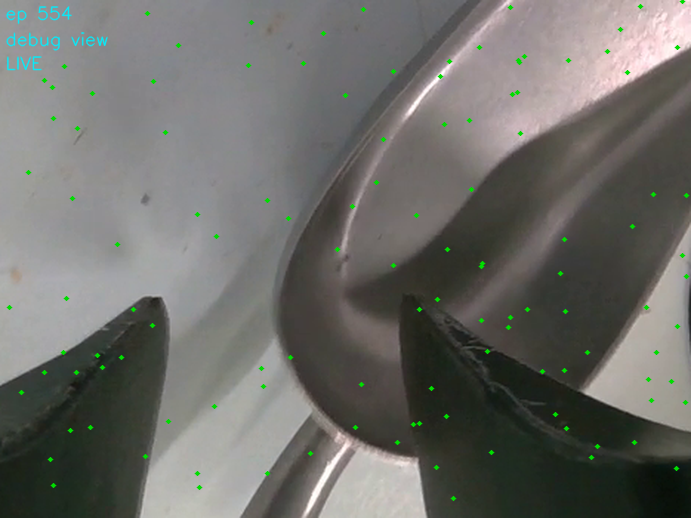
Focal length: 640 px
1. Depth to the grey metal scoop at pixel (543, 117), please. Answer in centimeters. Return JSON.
{"result_cm": 14.8}
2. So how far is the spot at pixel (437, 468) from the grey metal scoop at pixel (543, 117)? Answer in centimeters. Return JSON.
{"result_cm": 8.2}
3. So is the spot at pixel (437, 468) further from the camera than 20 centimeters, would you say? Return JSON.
{"result": false}
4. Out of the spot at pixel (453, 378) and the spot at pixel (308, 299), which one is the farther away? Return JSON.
{"result": "spot at pixel (308, 299)"}
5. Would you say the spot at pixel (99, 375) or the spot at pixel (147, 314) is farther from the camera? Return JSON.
{"result": "spot at pixel (147, 314)"}
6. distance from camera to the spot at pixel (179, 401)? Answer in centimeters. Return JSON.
{"result_cm": 17.6}
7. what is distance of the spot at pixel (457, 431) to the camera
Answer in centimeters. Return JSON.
{"result_cm": 10.1}
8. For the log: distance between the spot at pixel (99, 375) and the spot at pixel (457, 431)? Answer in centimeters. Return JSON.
{"result_cm": 5.6}
